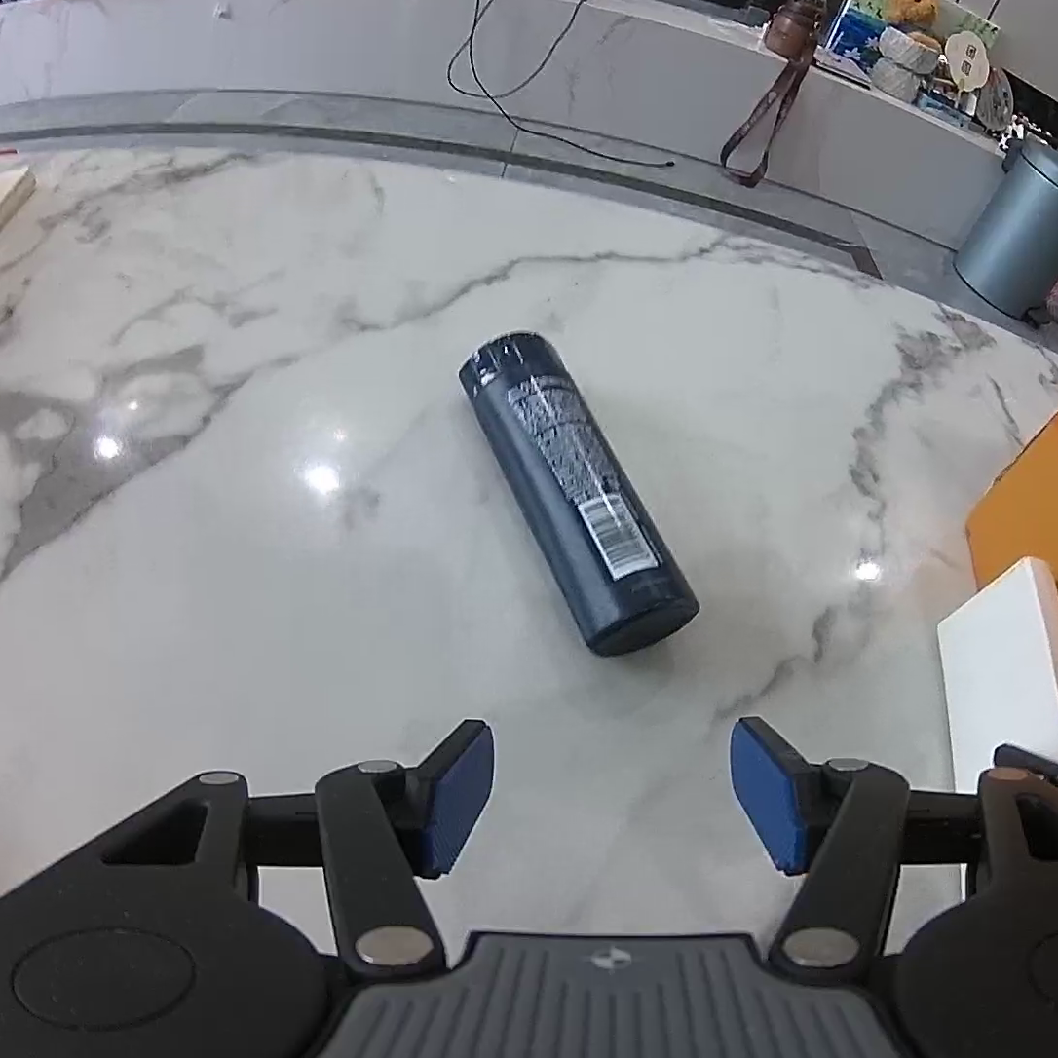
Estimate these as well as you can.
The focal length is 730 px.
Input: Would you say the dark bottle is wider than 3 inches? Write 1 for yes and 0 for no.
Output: 0
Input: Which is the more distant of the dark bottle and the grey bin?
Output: The grey bin
